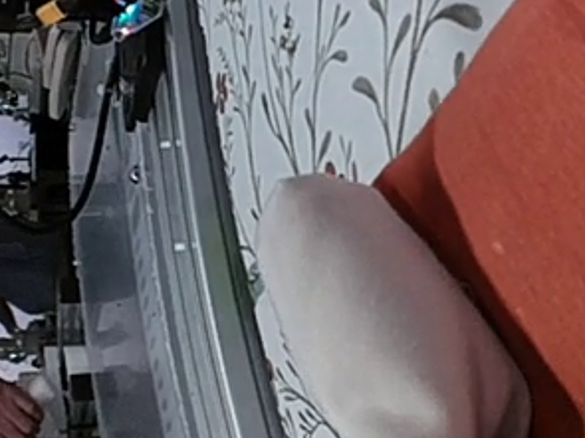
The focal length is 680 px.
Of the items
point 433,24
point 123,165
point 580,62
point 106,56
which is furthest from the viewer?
point 106,56

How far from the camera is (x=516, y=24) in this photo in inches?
3.23

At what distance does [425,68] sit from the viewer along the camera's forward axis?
0.120 m

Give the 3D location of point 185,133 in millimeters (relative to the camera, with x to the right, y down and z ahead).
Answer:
(-46, -36, 287)

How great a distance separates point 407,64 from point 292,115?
5.6 cm

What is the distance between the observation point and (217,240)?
26.7 centimetres

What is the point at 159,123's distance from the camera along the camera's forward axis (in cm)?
33.2

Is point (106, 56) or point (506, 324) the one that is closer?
point (506, 324)

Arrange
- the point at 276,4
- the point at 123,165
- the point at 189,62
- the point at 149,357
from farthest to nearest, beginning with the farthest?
the point at 123,165 → the point at 149,357 → the point at 189,62 → the point at 276,4

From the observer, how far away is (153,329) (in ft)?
1.136

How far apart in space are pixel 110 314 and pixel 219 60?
0.323m

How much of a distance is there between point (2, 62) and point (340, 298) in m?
1.333

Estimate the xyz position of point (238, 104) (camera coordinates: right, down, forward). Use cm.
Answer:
(-1.8, -3.7, 21.7)

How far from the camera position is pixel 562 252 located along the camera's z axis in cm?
7.7

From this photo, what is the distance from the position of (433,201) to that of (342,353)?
29 millimetres

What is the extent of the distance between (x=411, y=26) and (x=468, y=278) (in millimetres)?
55

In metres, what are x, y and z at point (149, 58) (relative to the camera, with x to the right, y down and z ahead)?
(-0.071, -0.076, 0.319)

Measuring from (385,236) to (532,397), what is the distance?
30mm

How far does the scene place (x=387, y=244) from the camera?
0.300 feet

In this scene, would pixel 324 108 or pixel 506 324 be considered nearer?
pixel 506 324

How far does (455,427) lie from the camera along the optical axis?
0.253 feet

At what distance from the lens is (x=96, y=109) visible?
0.576 m

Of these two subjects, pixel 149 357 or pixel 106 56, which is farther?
pixel 106 56
